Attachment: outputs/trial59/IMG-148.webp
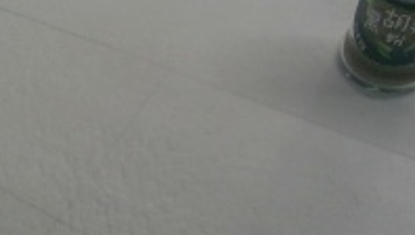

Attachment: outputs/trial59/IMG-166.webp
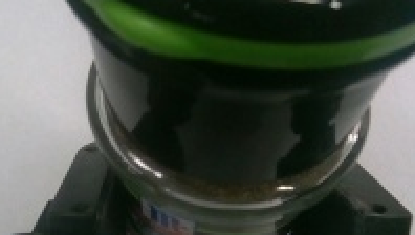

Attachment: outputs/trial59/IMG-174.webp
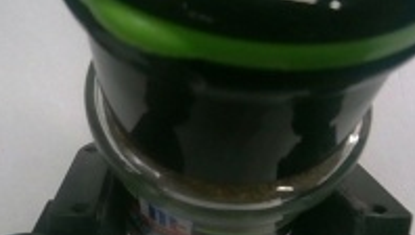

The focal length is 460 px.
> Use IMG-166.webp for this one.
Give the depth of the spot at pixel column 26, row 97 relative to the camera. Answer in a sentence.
The spot at pixel column 26, row 97 sits 16.1 cm from the camera.
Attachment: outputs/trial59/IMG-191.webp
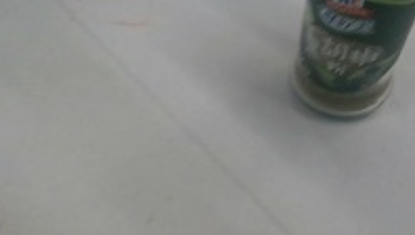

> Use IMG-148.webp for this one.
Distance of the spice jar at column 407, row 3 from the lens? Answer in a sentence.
Seen from the camera, the spice jar at column 407, row 3 lies at a depth of 18.0 cm.
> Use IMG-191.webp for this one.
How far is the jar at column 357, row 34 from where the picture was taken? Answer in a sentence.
The jar at column 357, row 34 lies at roughly 15.8 cm from the camera.
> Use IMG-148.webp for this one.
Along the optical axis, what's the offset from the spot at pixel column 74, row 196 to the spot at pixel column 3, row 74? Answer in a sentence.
Seen from the camera, the spot at pixel column 3, row 74 lies further off than the spot at pixel column 74, row 196 by about 4.2 cm.
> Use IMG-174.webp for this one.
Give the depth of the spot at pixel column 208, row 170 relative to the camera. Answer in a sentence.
The spot at pixel column 208, row 170 sits 5.1 cm from the camera.
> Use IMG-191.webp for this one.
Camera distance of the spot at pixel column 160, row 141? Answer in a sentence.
From the look of it, the spot at pixel column 160, row 141 is 19.8 cm from the camera.
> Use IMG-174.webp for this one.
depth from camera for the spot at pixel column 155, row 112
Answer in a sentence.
From where the picture was taken, the spot at pixel column 155, row 112 is about 4.5 cm away.
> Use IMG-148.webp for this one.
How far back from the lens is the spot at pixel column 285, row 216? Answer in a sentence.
The z-distance from the camera to the spot at pixel column 285, row 216 is 18.4 cm.
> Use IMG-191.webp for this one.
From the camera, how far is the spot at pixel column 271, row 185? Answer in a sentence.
The spot at pixel column 271, row 185 has a depth from the camera of 18.3 cm.
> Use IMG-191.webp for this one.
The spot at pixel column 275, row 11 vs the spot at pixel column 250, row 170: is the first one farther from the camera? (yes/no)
Yes.
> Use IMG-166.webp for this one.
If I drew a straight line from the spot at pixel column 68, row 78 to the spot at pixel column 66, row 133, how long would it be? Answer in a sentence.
The spot at pixel column 66, row 133 lies at a distance from the spot at pixel column 68, row 78 of about 2.4 cm.
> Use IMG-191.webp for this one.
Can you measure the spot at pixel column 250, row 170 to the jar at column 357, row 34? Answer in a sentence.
The vector from the spot at pixel column 250, row 170 to the jar at column 357, row 34 has a length of 6.5 cm.
